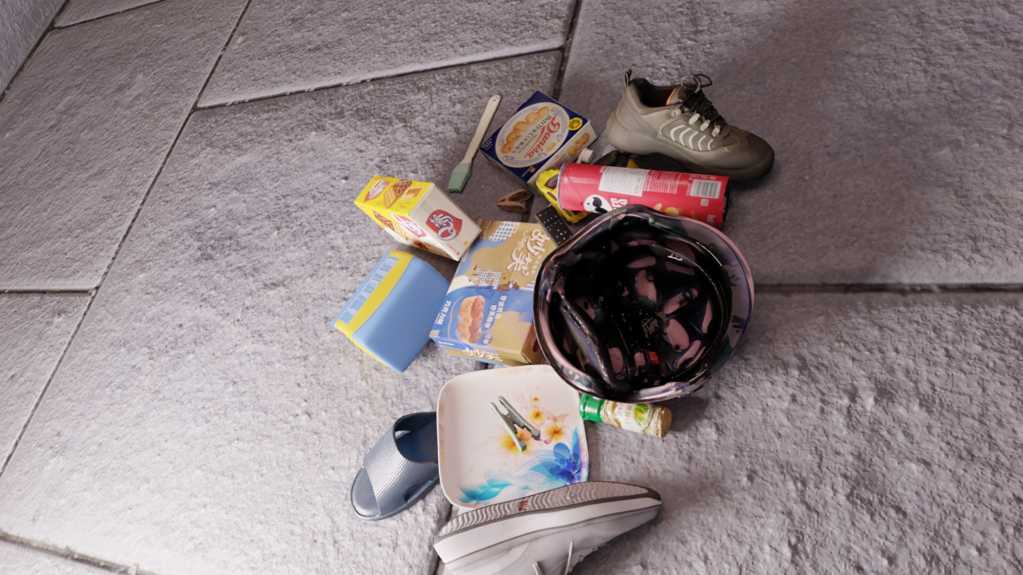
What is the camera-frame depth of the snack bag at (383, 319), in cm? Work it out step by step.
Opposite edges: (432, 266), (363, 351)
True size parallel to the image plane ≈ 17.0 cm
Apparent size = √((432 − 363)² + (351 − 266)²) = 109 px
Focal length ≈ 730 px
Distance from the camera = focal length × true size / apparent size = 730 × 17.0 / 109 = 113.9 cm
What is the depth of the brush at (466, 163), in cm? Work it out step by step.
Opposite edges: (500, 95), (451, 192)
True size parallel to the image plane ≈ 19.1 cm
Apparent size = √((500 − 451)² + (192 − 95)²) = 109 px
Distance from the camera = focal length × true size / apparent size = 730 × 19.1 / 109 = 127.9 cm
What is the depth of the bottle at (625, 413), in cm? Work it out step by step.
Opposite edges: (579, 408), (671, 423)
True size parallel to the image plane ≈ 11.5 cm
Apparent size = √((671 − 579)² + (423 − 408)²) = 93 px
Distance from the camera = focal length × true size / apparent size = 730 × 11.5 / 93 = 90.3 cm
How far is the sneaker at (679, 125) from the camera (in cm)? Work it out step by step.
Opposite edges: (610, 114), (774, 161)
True size parallel to the image plane ≈ 23.3 cm
Apparent size = √((774 − 610)² + (161 − 114)²) = 171 px
Distance from the camera = focal length × true size / apparent size = 730 × 23.3 / 171 = 99.5 cm
